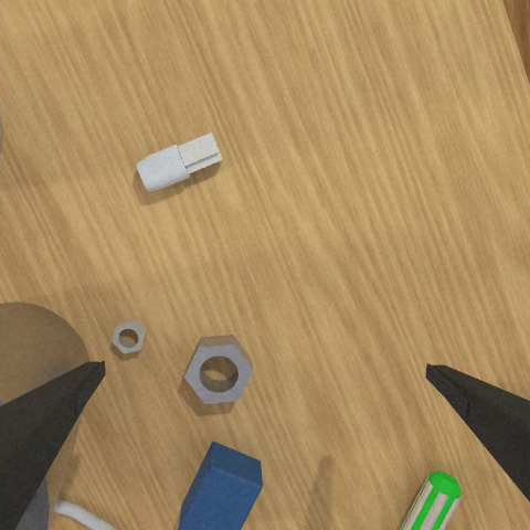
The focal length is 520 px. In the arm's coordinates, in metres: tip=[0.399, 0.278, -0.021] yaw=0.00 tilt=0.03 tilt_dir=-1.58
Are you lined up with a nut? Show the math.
Nut: pixel (219, 387)
Spot straight below the gripper: (255, 303)
Offset right in the picture ≈ -0.016 m
Offset up in the picture ≈ -0.036 m
Picture right, in the arm's axes = (cos(yaw), sin(yaw)) = (cos(0.00), sin(0.00)) = (1.000, 0.000)
Picture up, in the arm's axes = (-sin(yaw), cos(yaw)) = (0.000, 1.000)
Move = offset right · picture right + offset up · picture up = -0.016 · (1.000, 0.000) + (-0.036) · (0.000, 1.000) = (-0.016, -0.036) m
Goal = tip + move = (0.399, 0.278) + (-0.016, -0.036) = (0.383, 0.242) m
Length of the move = √((-0.016)² + (-0.036)²) = 0.039 m
Lined up (within 0.02 m)? 0.039 ≥ 0.02, so no
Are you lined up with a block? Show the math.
Block: pixel (222, 490)
Spot straight below the gripper: (255, 303)
Offset right in the picture ≈ -0.014 m
Offset up in the picture ≈ -0.077 m
Picture right, in the arm's axes = (cos(yaw), sin(yaw)) = (cos(0.00), sin(0.00)) = (1.000, 0.000)
Picture up, in the arm's axes = (-sin(yaw), cos(yaw)) = (0.000, 1.000)
Move = offset right · picture right + offset up · picture up = -0.014 · (1.000, 0.000) + (-0.077) · (0.000, 1.000) = (-0.014, -0.077) m
Goal = tip + move = (0.399, 0.278) + (-0.014, -0.077) = (0.385, 0.201) m
Length of the move = √((-0.014)² + (-0.077)²) = 0.078 m
Lined up (within 0.02 m)? 0.078 ≥ 0.02, so no
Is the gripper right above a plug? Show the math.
Plug: pixel (178, 162)
Spot straight below the gripper: (255, 303)
Offset right in the picture ≈ -0.033 m
Offset up in the picture ≈ 0.060 m
Picture right, in the arm's axes = (cos(yaw), sin(yaw)) = (cos(0.00), sin(0.00)) = (1.000, 0.000)
Picture up, in the arm's axes = (-sin(yaw), cos(yaw)) = (0.000, 1.000)
Move = offset right · picture right + offset up · picture up = -0.033 · (1.000, 0.000) + 0.060 · (0.000, 1.000) = (-0.033, 0.060) m
Goal = tip + move = (0.399, 0.278) + (-0.033, 0.060) = (0.366, 0.338) m
Length of the move = √((-0.033)² + 0.060²) = 0.068 m
Lined up (within 0.02 m)? 0.068 ≥ 0.02, so no
